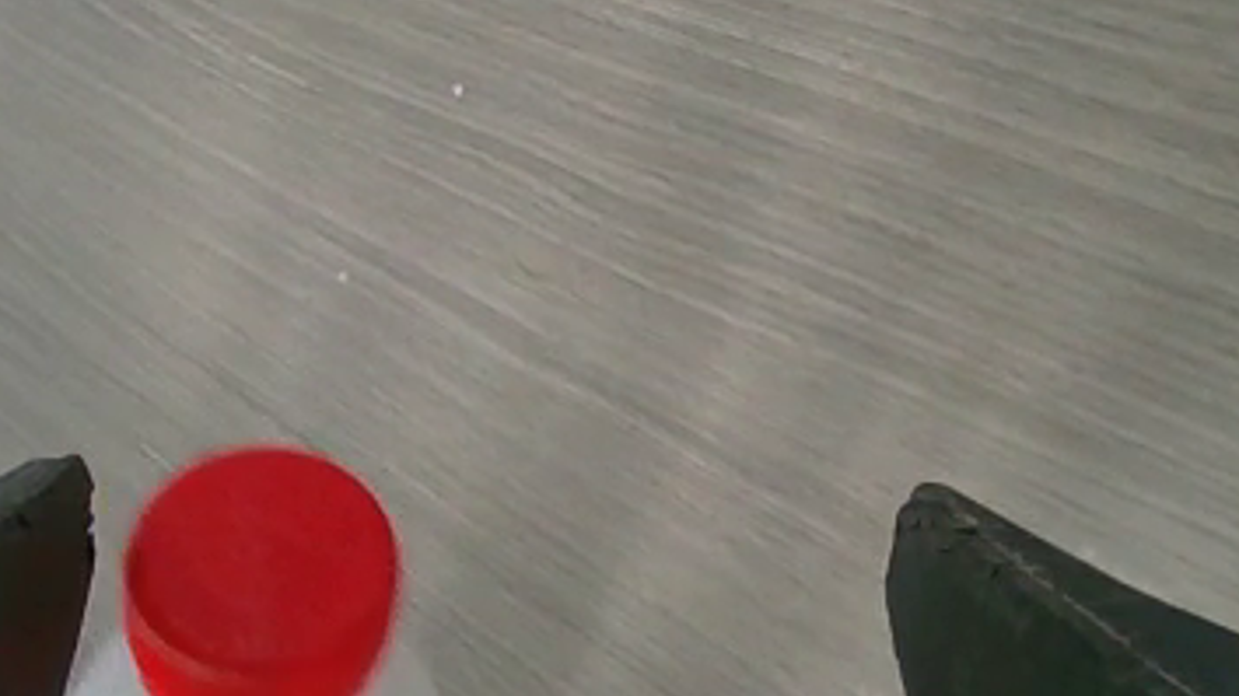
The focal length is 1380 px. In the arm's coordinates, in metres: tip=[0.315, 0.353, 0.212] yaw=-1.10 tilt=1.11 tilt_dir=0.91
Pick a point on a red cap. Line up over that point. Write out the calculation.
Red cap: at (264, 554)
Where the gripper would land: (1071, 478)
Gap right in the image ≈ -0.022 m
Gap up in the image ≈ -0.005 m
Image right, in the arm's axes = (cos(yaw), sin(yaw)) = (cos(-1.10), sin(-1.10)) = (0.454, -0.891)
Image up, in the arm's axes = (-sin(yaw), cos(yaw)) = (0.891, 0.454)
Move = gap right × image right + gap up × image up = -0.022 × (0.454, -0.891) + (-0.005) × (0.891, 0.454) = (-0.014, 0.017) m
Target = tip + move = (0.315, 0.353) + (-0.014, 0.017) = (0.301, 0.370) m
Length of the move = √((-0.014)² + 0.017²) = 0.022 m
Lined up to begin with (within 0.02 m)? 0.022 ≥ 0.02, so no
